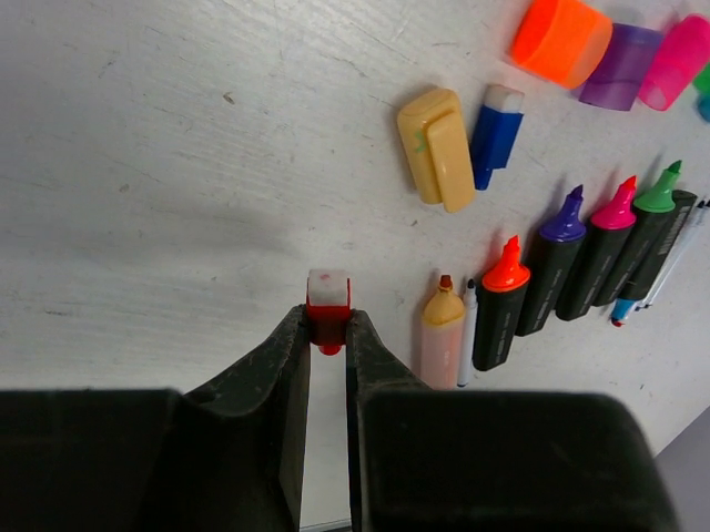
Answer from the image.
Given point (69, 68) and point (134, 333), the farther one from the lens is point (134, 333).
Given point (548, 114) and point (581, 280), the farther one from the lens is point (581, 280).
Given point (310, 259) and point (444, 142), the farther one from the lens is point (310, 259).
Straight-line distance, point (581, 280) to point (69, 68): 26.5 cm.
